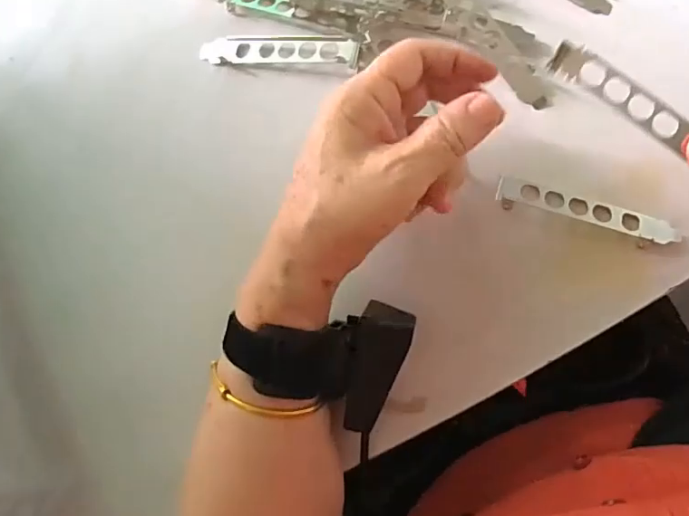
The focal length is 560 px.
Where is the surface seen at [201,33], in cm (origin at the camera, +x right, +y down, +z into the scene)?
(-11.4, -15.9, 37.8)

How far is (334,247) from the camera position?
260mm

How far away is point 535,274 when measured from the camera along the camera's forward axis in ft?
1.04

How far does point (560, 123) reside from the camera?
323 millimetres

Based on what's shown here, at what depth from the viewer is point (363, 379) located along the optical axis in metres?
0.30

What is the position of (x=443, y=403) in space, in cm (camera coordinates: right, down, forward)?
(5.7, 8.8, 32.6)

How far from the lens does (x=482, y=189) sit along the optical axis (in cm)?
32.4

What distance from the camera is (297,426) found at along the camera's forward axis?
28.4cm

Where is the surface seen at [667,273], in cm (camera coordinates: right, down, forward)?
(19.7, 1.1, 30.1)

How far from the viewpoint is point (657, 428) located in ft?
1.17

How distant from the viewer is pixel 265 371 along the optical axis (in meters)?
0.28

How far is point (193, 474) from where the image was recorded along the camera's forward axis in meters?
0.29
